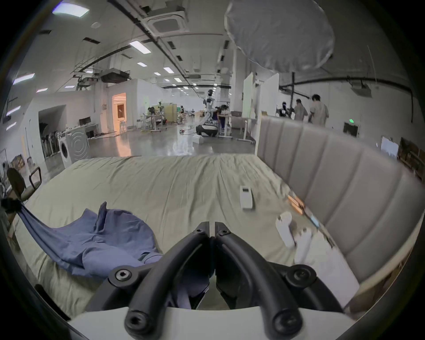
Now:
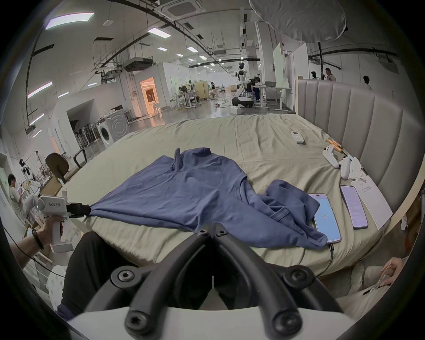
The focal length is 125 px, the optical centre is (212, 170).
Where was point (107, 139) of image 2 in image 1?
[65, 156]
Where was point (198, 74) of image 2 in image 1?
[171, 95]
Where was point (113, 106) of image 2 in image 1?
[82, 116]
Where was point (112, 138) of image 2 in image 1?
[70, 157]
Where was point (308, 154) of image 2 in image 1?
[254, 228]
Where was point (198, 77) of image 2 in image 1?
[169, 99]
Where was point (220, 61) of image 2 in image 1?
[194, 85]
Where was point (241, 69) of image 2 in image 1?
[209, 96]
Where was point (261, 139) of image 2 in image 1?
[196, 203]
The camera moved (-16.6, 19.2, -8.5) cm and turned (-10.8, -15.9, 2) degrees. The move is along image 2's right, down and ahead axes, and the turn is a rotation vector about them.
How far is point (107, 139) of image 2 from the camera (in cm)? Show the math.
Match in image 1: (65, 156)
Lens distortion: too large to triangulate
Depth by eye ≈ 218.5 cm
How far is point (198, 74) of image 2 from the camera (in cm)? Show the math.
Match in image 1: (171, 95)
Lens distortion: too large to triangulate
Depth by eye ≈ 591.3 cm
